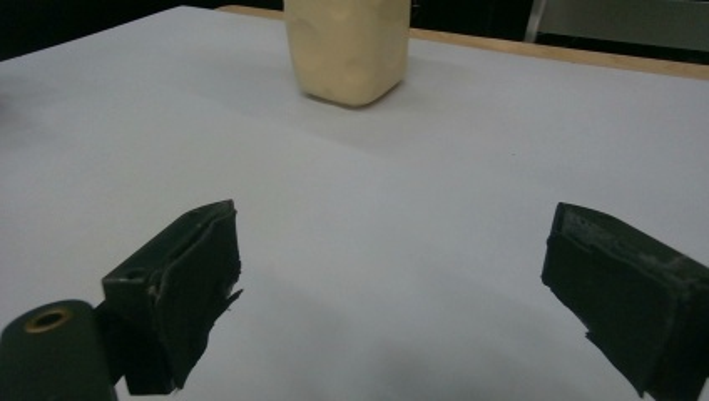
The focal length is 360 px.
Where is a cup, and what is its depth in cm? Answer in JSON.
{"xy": [348, 49], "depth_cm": 26.7}
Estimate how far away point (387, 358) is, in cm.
14.9
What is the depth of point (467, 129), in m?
0.273
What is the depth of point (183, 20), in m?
0.538
